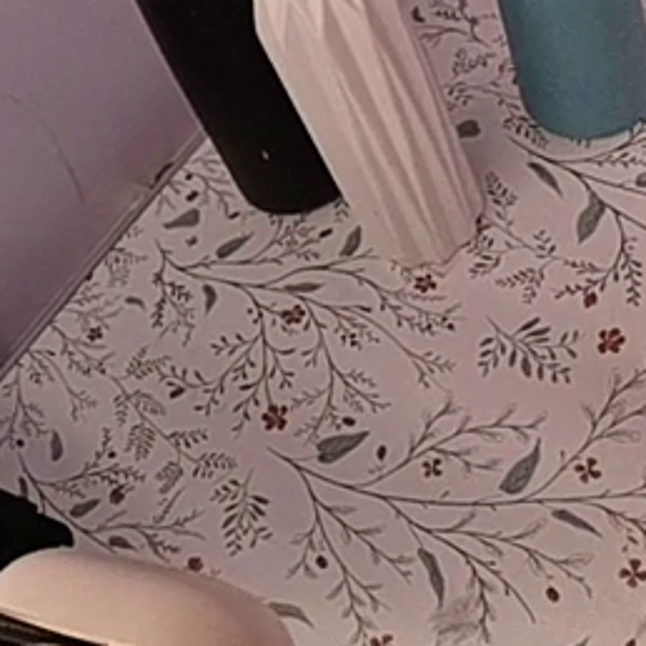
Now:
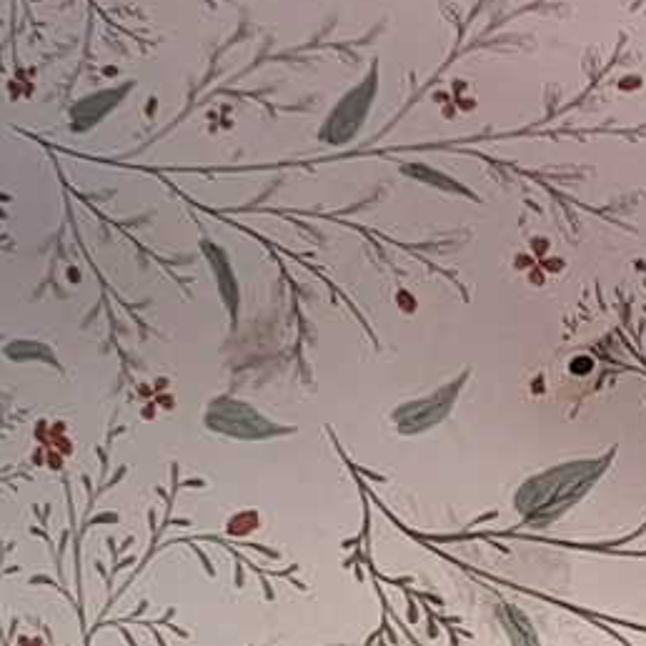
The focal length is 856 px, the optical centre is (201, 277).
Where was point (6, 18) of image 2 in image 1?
[258, 362]
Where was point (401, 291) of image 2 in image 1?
[550, 588]
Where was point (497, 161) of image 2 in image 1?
[612, 512]
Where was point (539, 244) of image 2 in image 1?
[634, 563]
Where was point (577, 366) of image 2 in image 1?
out of view
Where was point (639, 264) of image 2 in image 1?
out of view
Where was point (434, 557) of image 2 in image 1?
out of view
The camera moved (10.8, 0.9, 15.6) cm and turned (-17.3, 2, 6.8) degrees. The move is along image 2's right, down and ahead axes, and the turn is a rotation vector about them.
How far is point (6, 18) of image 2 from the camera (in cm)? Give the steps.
Same point in image 1: (258, 362)
Lens distortion: too large to triangulate
Depth ≈ 39.1 cm
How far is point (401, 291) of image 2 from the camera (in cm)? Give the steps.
Same point in image 1: (550, 588)
Lens distortion: too large to triangulate
Depth ≈ 25.5 cm
